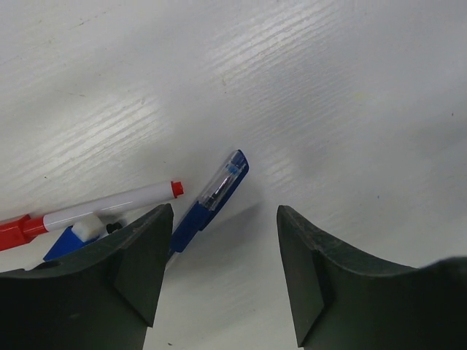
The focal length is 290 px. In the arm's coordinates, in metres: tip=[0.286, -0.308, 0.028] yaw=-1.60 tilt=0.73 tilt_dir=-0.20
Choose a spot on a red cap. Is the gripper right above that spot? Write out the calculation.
Red cap: at (177, 189)
Spot straight below the gripper: (222, 206)
Gap right in the picture: about -0.024 m
Gap up in the picture: about 0.011 m
Picture right, in the arm's axes = (cos(yaw), sin(yaw)) = (cos(-1.60), sin(-1.60)) = (-0.029, -1.000)
Picture up, in the arm's axes = (-sin(yaw), cos(yaw)) = (1.000, -0.029)
Move = gap right * picture right + gap up * picture up = -0.024 * (-0.029, -1.000) + 0.011 * (1.000, -0.029) = (0.012, 0.024) m
Goal = tip + move = (0.286, -0.308) + (0.012, 0.024) = (0.298, -0.284) m
Length of the move = sqrt(0.012^2 + 0.024^2) = 0.027 m
Lined up (within 0.02 m)? 0.027 >= 0.02, so no
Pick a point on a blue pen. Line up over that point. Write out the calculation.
Blue pen: at (230, 174)
Spot straight below the gripper: (222, 206)
Gap right in the picture: about 0.004 m
Gap up in the picture: about 0.018 m
Picture right, in the arm's axes = (cos(yaw), sin(yaw)) = (cos(-1.60), sin(-1.60)) = (-0.029, -1.000)
Picture up, in the arm's axes = (-sin(yaw), cos(yaw)) = (1.000, -0.029)
Move = gap right * picture right + gap up * picture up = 0.004 * (-0.029, -1.000) + 0.018 * (1.000, -0.029) = (0.018, -0.005) m
Goal = tip + move = (0.286, -0.308) + (0.018, -0.005) = (0.304, -0.313) m
Length of the move = sqrt(0.018^2 + (-0.005)^2) = 0.019 m
Lined up to begin with (within 0.02 m)? 0.019 < 0.02, so yes
